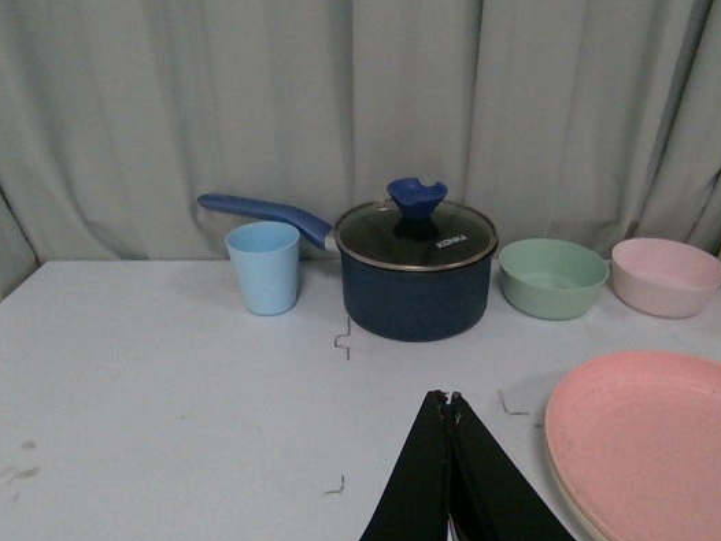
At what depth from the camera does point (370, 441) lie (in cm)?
43.9

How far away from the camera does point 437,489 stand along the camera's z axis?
7.3 centimetres

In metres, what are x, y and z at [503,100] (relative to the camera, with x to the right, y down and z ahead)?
(0.151, -0.178, 0.570)

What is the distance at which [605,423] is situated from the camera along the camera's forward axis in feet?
1.416

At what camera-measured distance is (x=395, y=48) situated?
1.804ft

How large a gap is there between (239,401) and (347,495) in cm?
14.3

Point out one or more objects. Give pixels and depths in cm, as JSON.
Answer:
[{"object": "pink plate", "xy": [691, 459], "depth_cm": 39.9}]

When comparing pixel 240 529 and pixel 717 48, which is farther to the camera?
pixel 717 48

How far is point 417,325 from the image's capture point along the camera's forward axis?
540mm

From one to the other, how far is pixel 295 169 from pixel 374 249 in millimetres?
166

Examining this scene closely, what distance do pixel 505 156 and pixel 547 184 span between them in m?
0.061

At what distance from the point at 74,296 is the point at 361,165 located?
36.8 cm

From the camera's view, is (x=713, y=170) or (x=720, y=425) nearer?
(x=720, y=425)

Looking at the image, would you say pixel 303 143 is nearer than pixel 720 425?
No

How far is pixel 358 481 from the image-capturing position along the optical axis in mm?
404

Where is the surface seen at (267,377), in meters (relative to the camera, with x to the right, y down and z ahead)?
(-0.086, 0.100, 0.514)

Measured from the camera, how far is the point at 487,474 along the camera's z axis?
2.96 inches

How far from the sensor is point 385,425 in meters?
0.454
